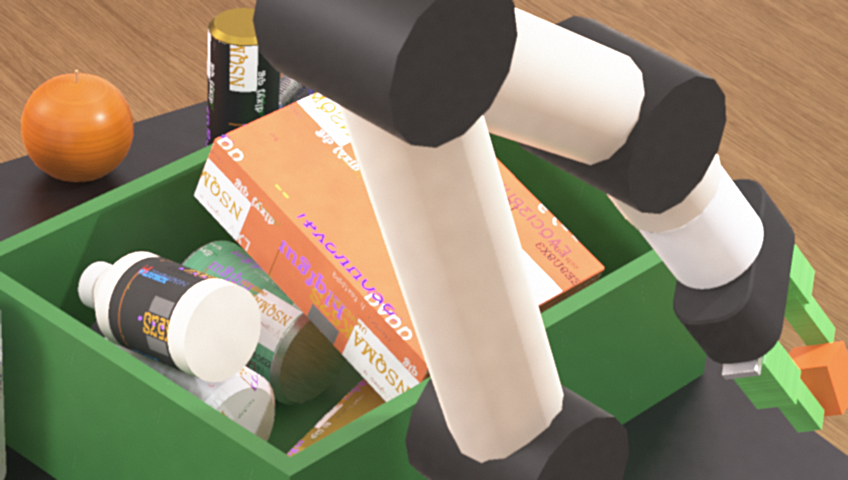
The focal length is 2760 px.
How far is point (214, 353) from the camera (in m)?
1.672
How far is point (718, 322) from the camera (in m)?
1.575
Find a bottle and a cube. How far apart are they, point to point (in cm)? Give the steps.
Bottle: at (173, 314), depth: about 166.1 cm
Cube: at (825, 374), depth: about 167.9 cm
Offset in the image plane: about 39.7 cm
Depth offset = 167.9 - 166.1 = 1.8 cm
Distance = sqrt(offset in the image plane^2 + depth offset^2) = sqrt(39.7^2 + 1.8^2) = 39.7 cm
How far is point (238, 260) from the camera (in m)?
1.835
